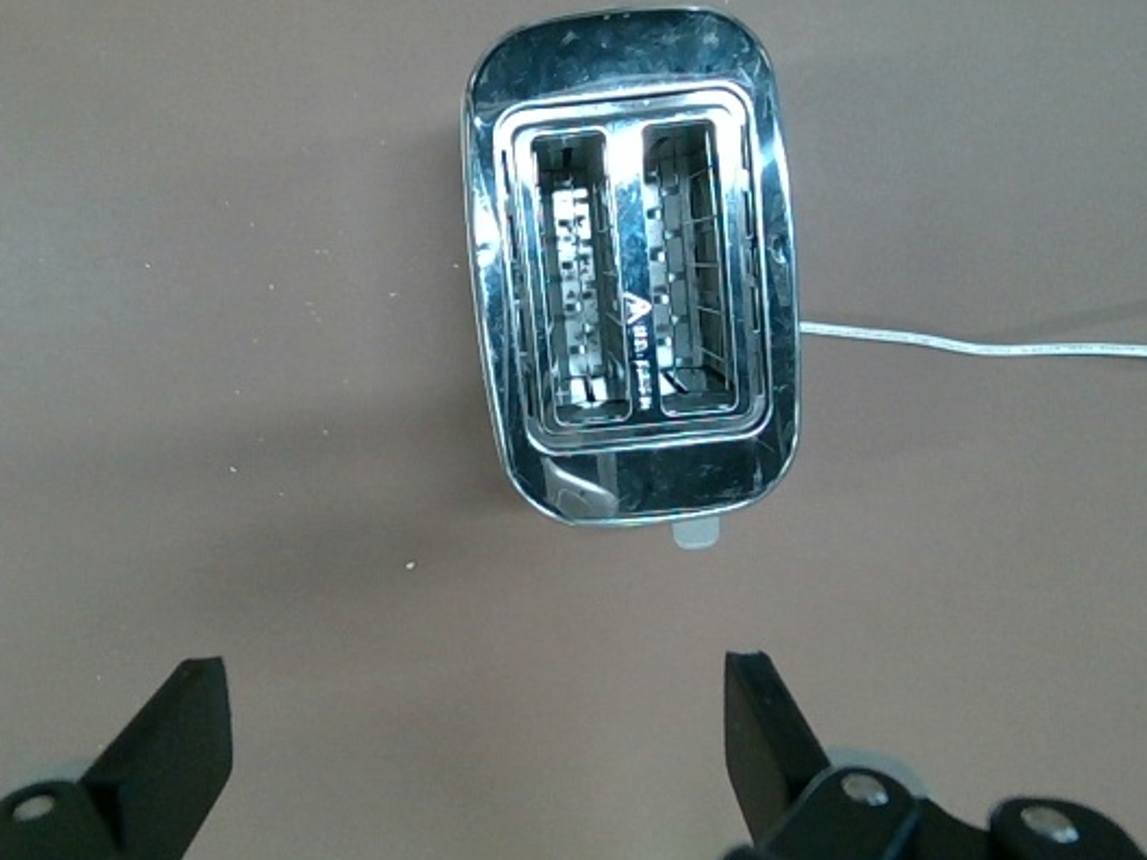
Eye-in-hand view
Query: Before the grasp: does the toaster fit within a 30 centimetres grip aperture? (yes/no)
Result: Yes
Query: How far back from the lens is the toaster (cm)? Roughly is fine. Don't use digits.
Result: Forty centimetres
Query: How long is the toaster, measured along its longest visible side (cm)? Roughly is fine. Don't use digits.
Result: Twenty-four centimetres
